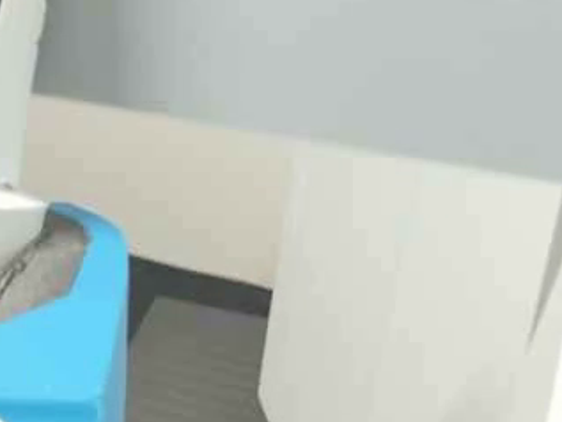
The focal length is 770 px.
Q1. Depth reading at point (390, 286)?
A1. It's 357mm away.

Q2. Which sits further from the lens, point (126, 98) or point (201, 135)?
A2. Looks like point (201, 135).

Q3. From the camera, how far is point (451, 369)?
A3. Approximately 310mm.

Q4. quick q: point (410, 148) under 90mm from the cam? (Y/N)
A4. N

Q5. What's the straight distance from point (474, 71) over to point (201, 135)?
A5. It comes to 858mm.

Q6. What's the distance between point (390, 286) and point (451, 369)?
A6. About 56mm.

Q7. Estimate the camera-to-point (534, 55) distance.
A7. Roughly 160mm.

